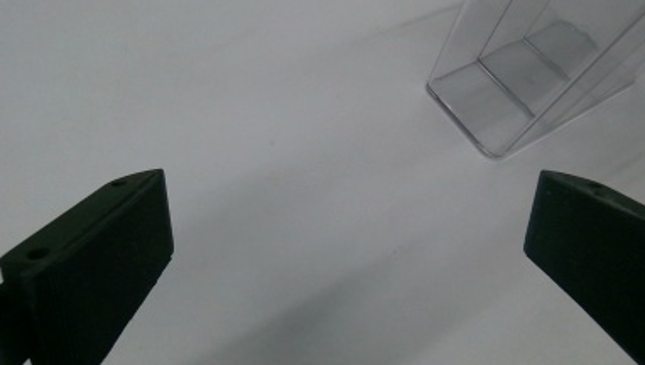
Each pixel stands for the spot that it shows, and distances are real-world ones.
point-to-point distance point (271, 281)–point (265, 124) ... 8.1 cm
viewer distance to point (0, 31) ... 21.0 cm
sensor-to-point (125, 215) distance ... 7.5 cm
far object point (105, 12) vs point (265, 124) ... point (105, 12)
